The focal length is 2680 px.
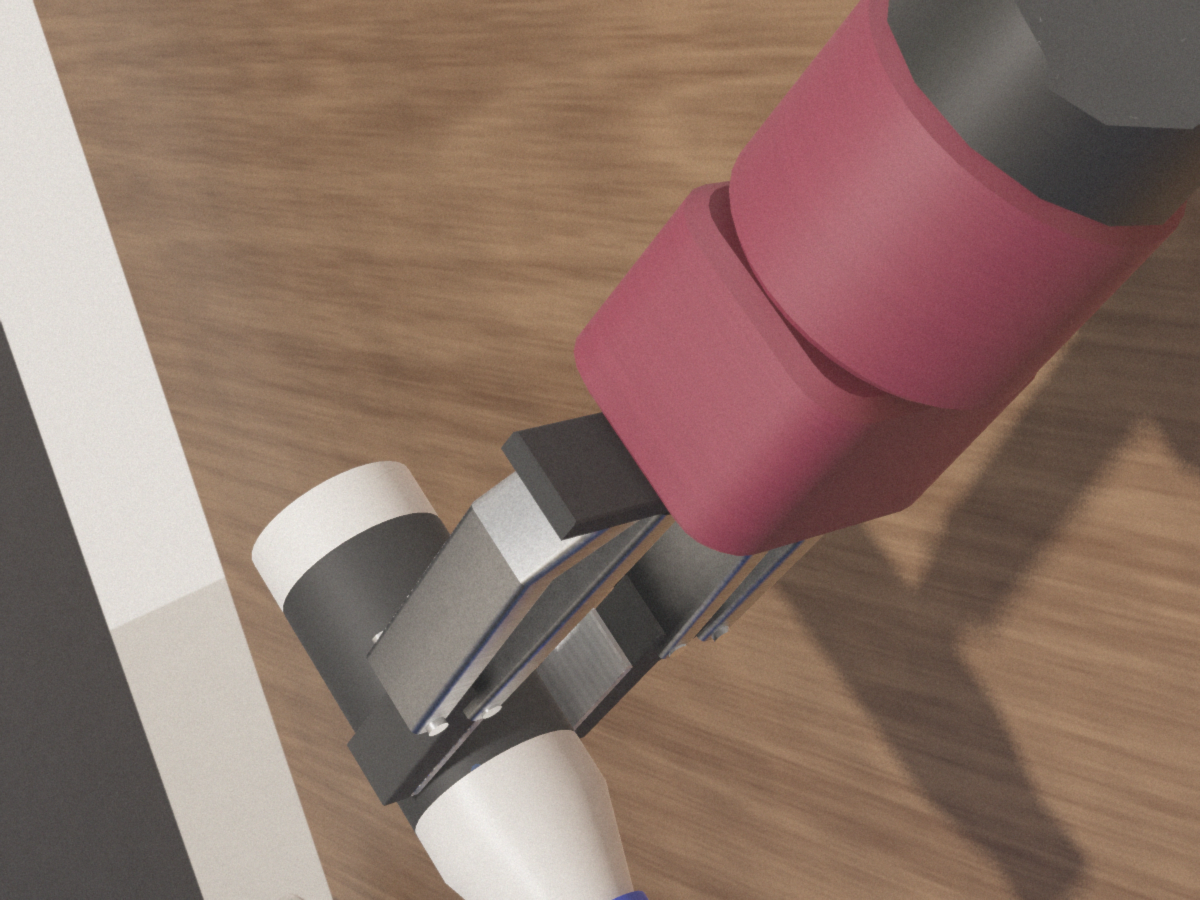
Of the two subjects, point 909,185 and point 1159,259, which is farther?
point 1159,259

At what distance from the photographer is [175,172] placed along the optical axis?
3.462ft

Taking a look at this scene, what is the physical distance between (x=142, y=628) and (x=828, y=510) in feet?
13.477

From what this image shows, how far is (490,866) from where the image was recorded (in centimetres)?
57.9

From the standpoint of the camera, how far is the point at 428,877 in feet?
3.696

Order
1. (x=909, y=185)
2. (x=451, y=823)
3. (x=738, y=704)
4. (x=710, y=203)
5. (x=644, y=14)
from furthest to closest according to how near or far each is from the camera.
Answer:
(x=738, y=704), (x=644, y=14), (x=451, y=823), (x=710, y=203), (x=909, y=185)

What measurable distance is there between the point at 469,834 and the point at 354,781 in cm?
58.3

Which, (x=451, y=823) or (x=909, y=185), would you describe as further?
(x=451, y=823)

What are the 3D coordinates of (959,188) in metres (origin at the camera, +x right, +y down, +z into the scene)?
(0.060, -0.043, 0.446)

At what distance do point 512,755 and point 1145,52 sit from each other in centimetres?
23.7

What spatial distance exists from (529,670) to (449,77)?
1.113 feet

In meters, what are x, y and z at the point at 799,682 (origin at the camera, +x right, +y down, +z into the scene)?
(0.060, 0.070, 0.810)

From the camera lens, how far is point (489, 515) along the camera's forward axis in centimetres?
51.0

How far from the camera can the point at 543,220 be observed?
0.829 m

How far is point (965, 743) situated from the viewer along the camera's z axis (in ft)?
2.452

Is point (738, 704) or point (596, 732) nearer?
point (738, 704)

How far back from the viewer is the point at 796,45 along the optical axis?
686 millimetres

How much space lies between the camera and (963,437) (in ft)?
1.694

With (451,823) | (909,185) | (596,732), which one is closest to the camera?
(909,185)

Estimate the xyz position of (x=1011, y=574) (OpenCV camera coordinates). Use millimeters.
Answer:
(107, 32, 698)

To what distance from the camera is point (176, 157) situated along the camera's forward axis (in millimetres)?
1049

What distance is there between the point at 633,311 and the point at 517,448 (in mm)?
33

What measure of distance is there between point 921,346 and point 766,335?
0.092ft
